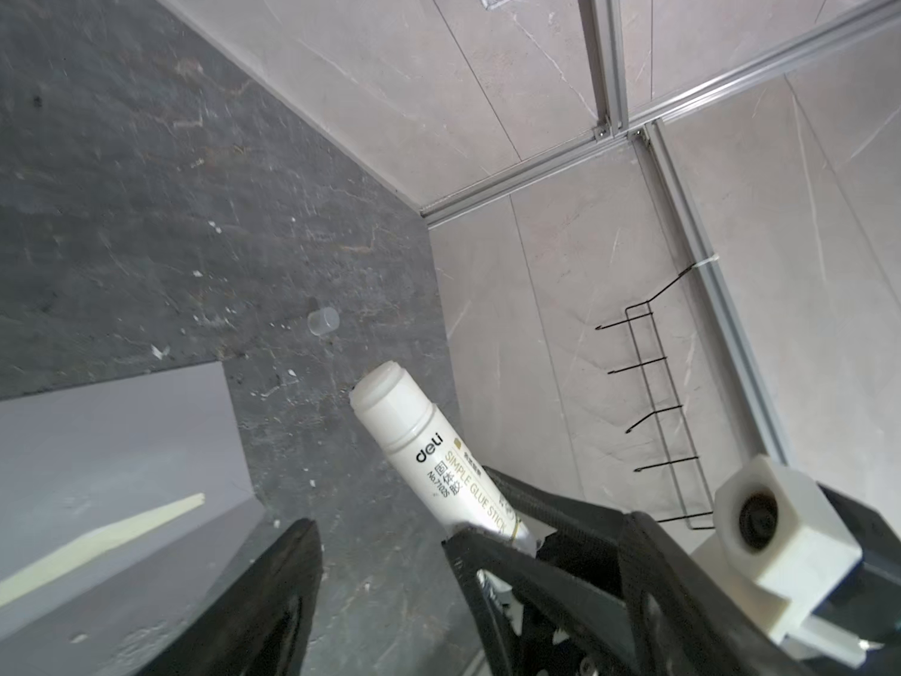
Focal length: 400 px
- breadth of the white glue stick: 2.4 centimeters
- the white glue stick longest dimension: 7.0 centimeters
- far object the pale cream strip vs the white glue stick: the pale cream strip
